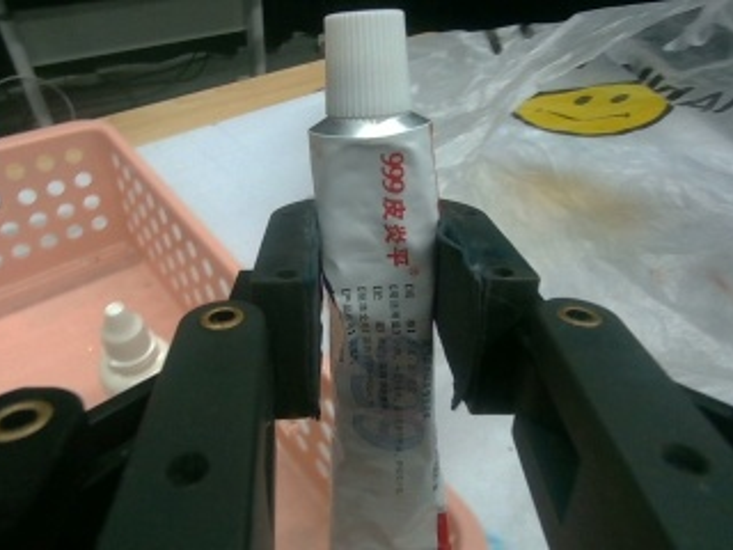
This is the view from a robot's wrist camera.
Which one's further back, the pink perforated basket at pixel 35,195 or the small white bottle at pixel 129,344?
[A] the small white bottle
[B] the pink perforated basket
B
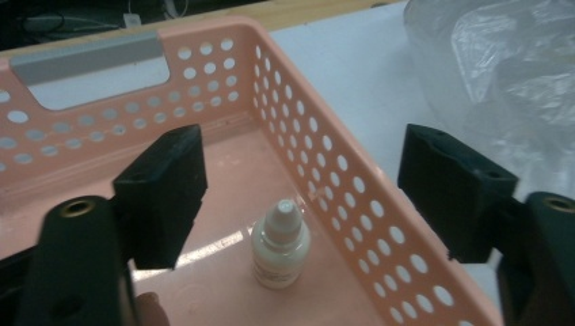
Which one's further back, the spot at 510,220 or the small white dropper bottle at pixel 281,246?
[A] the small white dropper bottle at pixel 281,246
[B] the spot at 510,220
A
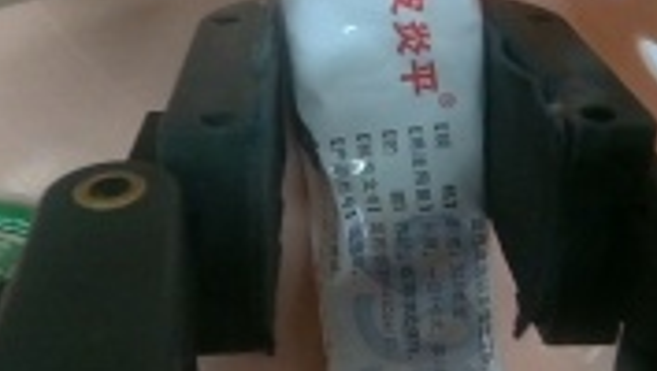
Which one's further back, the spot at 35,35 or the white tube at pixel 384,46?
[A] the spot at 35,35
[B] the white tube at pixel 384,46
A
